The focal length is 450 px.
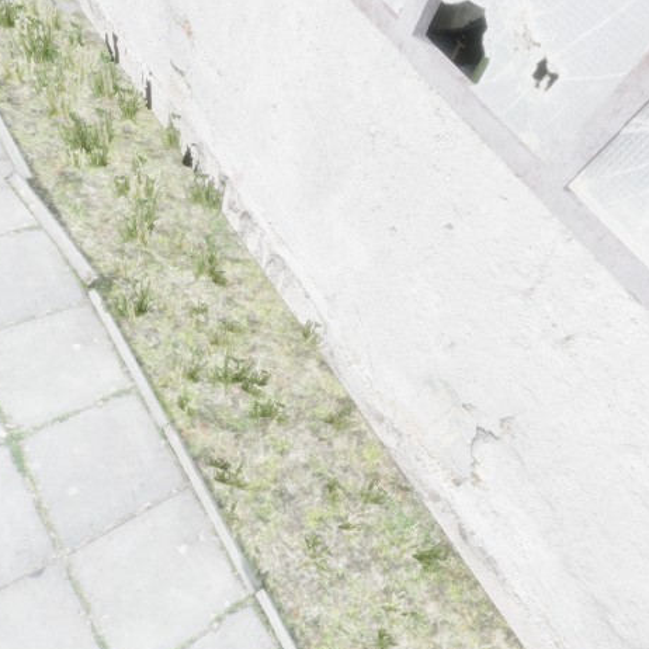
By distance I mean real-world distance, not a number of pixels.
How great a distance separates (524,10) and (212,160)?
6.77 meters

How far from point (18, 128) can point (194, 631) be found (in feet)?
17.8

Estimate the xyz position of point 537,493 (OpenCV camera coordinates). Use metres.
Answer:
(1.53, 1.22, 3.18)

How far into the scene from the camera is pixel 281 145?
13.6 ft

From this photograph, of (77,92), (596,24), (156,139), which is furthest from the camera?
(596,24)

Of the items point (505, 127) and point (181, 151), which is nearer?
point (505, 127)

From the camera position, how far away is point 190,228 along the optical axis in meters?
4.72

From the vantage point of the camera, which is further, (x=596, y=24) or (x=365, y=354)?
(x=596, y=24)

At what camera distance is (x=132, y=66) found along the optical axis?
6.01 metres

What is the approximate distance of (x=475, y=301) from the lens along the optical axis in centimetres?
306

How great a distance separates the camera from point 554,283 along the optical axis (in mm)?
2607

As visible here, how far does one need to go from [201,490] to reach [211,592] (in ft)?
2.46

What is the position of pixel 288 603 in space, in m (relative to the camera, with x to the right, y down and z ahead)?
(-0.28, 2.21, 3.41)

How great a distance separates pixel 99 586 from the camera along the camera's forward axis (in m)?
3.07

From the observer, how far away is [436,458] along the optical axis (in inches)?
154

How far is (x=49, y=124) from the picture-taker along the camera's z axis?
17.4ft

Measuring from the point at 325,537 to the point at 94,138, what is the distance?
4962 millimetres

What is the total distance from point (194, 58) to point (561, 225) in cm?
410

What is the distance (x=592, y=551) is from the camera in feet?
9.76

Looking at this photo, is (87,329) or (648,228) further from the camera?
(648,228)

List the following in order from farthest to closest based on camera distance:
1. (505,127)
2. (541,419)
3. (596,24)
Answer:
(596,24)
(541,419)
(505,127)

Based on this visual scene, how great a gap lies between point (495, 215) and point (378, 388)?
1.99 meters

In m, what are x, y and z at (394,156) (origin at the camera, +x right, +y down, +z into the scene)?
(0.48, -1.15, 3.20)
